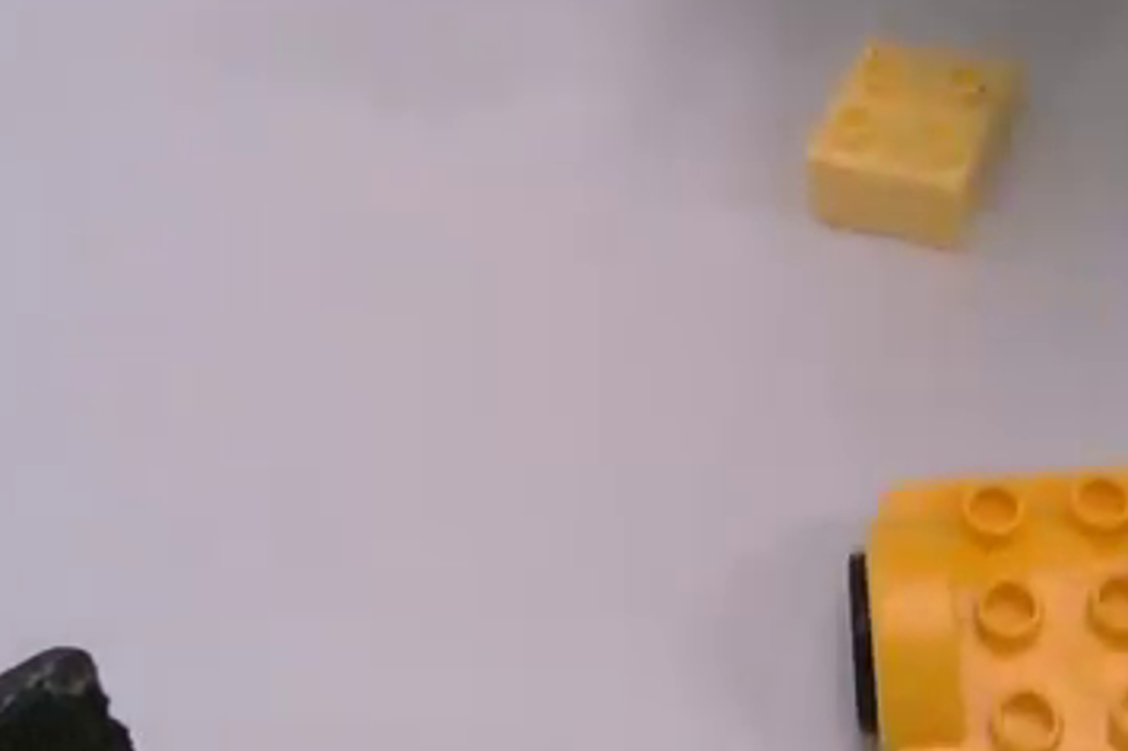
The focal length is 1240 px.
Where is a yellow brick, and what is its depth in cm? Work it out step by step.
Position in the image: (910, 137)
Edge pixels: (892, 233), (928, 53)
Size in the image = √((928 − 892)² + (233 − 53)²) = 184 px
Real size ≈ 3.8 cm
Depth = focal length × real size ÷ size in the image = 1240 × 3.8 ÷ 184 = 25.6 cm
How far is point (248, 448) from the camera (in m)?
0.24
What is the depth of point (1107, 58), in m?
0.28
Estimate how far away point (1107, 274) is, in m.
0.24
